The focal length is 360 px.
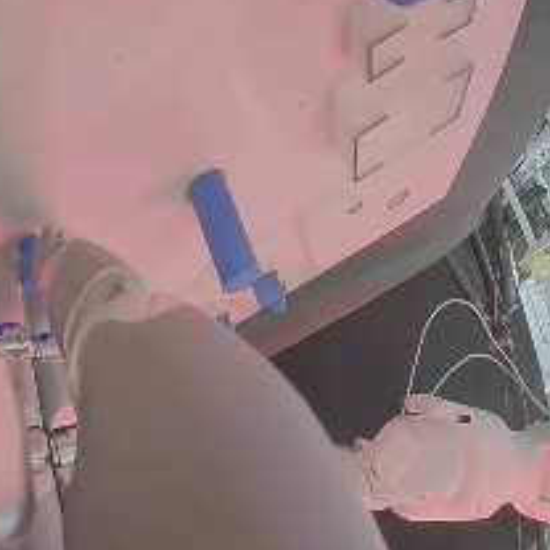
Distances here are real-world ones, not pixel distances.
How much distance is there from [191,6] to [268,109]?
2.28 inches

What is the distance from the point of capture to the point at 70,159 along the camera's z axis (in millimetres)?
108

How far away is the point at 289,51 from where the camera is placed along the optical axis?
0.422 feet

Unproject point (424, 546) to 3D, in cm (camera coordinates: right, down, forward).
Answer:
(48.9, 58.7, 92.5)

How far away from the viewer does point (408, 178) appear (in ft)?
0.93

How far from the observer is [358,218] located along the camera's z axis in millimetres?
295

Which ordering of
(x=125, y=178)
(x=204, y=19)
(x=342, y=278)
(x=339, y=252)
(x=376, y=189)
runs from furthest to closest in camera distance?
(x=342, y=278) → (x=339, y=252) → (x=376, y=189) → (x=125, y=178) → (x=204, y=19)

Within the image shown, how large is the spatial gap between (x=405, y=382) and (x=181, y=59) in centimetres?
81.4

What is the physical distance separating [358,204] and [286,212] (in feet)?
0.22

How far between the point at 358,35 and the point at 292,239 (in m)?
0.15

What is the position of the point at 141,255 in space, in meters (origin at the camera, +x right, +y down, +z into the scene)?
(-0.069, -0.010, 0.181)

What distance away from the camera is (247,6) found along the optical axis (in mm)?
104

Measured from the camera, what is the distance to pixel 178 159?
0.14 m

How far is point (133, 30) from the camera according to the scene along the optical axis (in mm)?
89

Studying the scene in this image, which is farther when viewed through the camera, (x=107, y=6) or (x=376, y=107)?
(x=376, y=107)

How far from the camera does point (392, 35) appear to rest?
0.428 ft

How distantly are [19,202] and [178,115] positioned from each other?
0.208ft

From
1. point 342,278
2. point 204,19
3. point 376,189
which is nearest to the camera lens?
point 204,19

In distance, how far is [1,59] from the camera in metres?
0.07

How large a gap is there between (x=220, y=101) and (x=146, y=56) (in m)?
0.04

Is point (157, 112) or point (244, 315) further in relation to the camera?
point (244, 315)

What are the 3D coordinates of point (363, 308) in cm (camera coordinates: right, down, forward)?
(20.1, 5.4, 82.4)
